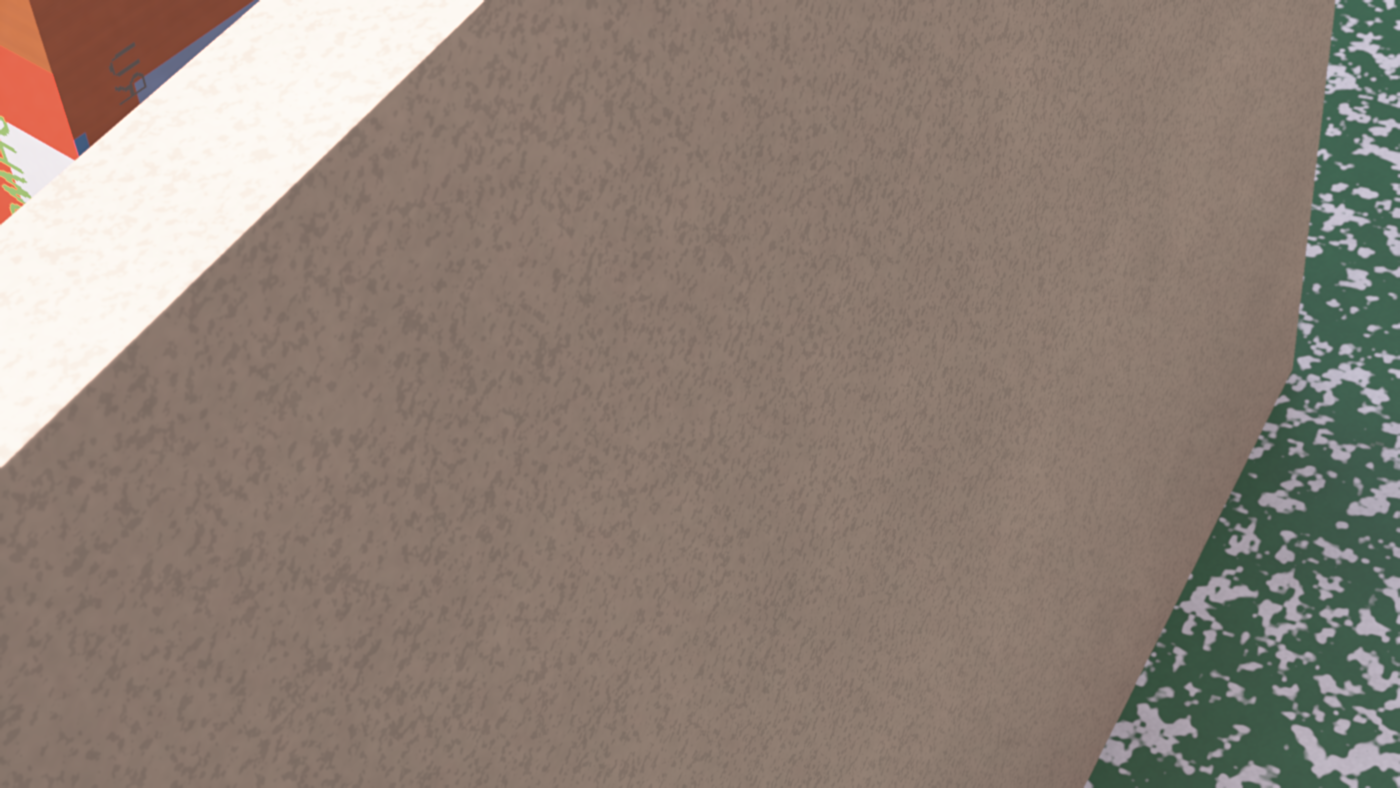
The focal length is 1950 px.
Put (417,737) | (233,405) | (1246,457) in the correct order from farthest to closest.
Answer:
(1246,457)
(417,737)
(233,405)

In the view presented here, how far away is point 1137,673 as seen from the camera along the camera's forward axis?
1.116ft

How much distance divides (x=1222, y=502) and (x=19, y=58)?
26.1 cm

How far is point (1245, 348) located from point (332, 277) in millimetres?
260

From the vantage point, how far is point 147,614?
106 millimetres

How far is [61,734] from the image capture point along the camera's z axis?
0.103 metres

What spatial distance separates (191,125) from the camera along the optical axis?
0.112 m

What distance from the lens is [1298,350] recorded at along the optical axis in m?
0.393

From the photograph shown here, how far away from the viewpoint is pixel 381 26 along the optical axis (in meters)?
0.117

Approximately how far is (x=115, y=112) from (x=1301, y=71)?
0.715 feet

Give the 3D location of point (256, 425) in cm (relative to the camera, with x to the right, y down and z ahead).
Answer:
(-2.5, 0.2, 11.0)

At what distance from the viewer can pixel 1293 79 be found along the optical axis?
1.042 feet

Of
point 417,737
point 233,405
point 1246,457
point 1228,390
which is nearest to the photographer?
point 233,405

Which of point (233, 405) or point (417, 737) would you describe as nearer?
point (233, 405)

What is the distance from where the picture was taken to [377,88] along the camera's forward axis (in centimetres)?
11.2

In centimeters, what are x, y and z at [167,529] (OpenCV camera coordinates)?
(-2.9, 0.7, 10.6)

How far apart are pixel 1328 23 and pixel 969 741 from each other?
0.485 feet

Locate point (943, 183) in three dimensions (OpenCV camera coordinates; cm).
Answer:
(2.4, -2.1, 19.3)

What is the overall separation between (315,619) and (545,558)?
0.087 ft

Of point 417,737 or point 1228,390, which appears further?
point 1228,390

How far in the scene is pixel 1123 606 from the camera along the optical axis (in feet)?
1.037

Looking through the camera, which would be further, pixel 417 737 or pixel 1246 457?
pixel 1246 457

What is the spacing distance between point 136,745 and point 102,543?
0.045 ft
